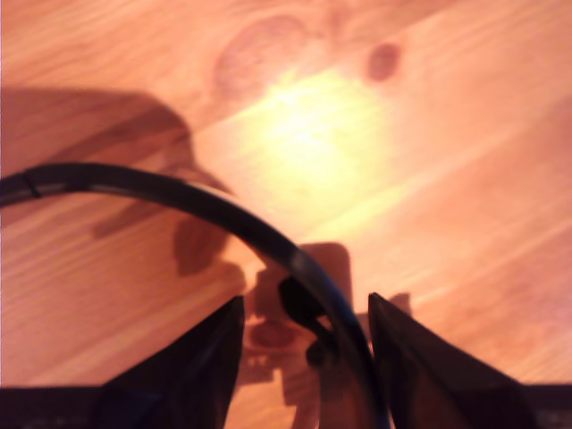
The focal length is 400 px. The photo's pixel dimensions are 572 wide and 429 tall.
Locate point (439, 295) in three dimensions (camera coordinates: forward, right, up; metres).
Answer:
(0.153, 0.056, -0.029)

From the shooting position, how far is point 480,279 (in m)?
0.155

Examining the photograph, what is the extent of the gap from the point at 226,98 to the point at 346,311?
0.074m

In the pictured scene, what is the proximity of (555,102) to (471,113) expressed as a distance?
3.4 centimetres

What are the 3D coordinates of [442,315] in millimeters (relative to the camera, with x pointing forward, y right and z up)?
(155, 58, -37)

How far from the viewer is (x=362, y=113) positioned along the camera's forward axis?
0.438 feet

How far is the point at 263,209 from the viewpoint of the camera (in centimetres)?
13.3

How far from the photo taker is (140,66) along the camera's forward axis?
11.8 cm

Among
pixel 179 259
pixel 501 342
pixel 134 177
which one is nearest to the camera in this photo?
pixel 134 177

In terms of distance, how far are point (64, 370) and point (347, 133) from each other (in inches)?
4.72

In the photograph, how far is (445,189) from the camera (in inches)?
5.70

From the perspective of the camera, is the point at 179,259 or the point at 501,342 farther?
the point at 501,342

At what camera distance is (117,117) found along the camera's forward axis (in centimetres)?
11.9

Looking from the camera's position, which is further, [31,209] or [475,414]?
[31,209]

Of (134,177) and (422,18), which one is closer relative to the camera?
(134,177)

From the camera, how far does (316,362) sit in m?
0.147

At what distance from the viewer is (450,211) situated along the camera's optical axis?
14.7 centimetres

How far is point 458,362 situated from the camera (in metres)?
0.087

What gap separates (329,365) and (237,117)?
3.66 inches

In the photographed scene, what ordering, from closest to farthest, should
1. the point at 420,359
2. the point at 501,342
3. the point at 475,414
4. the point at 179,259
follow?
the point at 475,414, the point at 420,359, the point at 179,259, the point at 501,342

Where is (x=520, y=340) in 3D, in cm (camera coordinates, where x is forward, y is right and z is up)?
(16.5, 9.3, -4.9)

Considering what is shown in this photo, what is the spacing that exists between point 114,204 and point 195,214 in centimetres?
3.1

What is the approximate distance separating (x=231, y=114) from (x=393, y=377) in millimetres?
89
